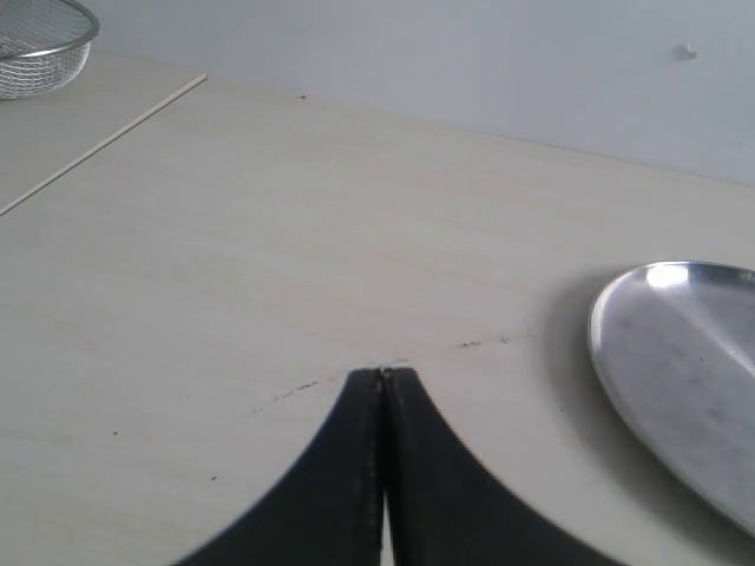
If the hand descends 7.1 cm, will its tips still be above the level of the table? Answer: yes
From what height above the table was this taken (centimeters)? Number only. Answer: 26.3
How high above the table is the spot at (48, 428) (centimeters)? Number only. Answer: 0.0
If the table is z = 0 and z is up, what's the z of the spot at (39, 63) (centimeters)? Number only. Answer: 4.1
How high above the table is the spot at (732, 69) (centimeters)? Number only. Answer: 11.3
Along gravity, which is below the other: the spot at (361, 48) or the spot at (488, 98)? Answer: spot at (488, 98)
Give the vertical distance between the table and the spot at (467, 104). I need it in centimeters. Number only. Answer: 2.9
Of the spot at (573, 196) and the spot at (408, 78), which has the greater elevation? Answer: spot at (408, 78)
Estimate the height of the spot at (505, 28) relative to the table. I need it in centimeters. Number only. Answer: 11.5
